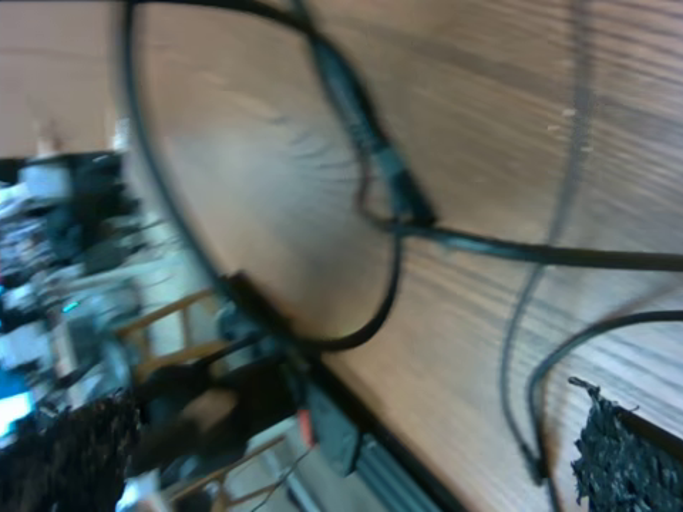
(1) Work out which of the surface at (638, 295) and the surface at (171, 97) is closer to the camera.
Solution: the surface at (638, 295)
(2) which of the surface at (396, 91) and the surface at (332, 443) does the camera see from farther away
Solution: the surface at (332, 443)
(3) quick q: the surface at (636, 333) under 10 cm from the cam? (Y/N)
Solution: N
